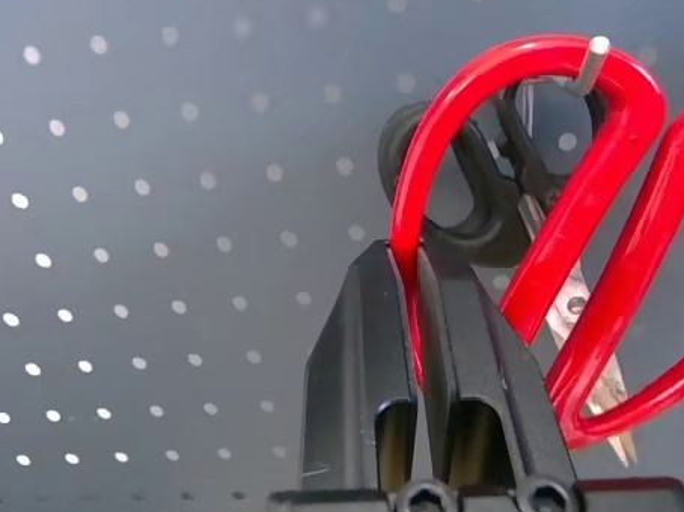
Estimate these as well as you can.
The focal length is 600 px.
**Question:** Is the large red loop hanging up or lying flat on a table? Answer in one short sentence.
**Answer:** It is hanging up on a peg.

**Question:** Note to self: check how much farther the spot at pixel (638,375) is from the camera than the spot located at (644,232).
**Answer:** 10.4 cm

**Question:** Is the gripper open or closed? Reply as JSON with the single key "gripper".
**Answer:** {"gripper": "closed"}

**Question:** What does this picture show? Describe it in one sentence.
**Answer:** A black gripper is holding a glossy red looped handle in front of a grey perforated board, with a dark-handled metal tool hanging behind it.

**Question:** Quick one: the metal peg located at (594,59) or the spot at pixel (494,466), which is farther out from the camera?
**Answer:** the metal peg located at (594,59)

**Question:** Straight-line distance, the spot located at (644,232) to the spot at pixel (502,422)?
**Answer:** 7.7 cm

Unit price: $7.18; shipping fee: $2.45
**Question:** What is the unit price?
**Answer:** $7.18

